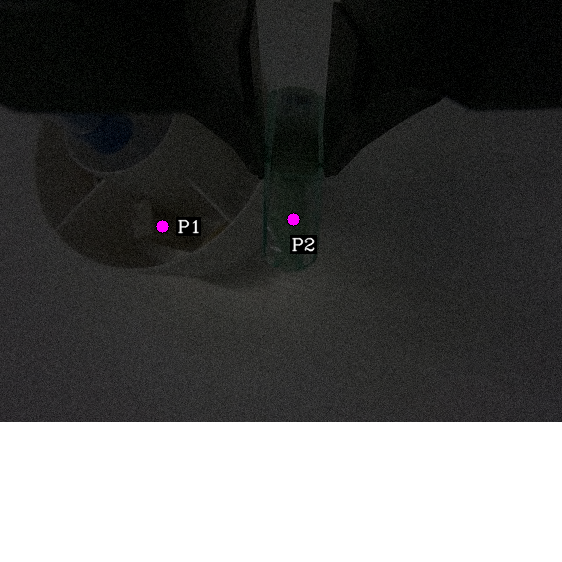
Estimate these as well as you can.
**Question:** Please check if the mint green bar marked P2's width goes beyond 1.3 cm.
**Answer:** yes

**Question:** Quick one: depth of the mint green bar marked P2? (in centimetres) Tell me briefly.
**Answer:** Measured from the camera, the mint green bar marked P2 is 13.0 cm away.

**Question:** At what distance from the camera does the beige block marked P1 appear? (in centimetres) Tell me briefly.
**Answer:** The beige block marked P1 appears at a camera distance of 20.1 cm.

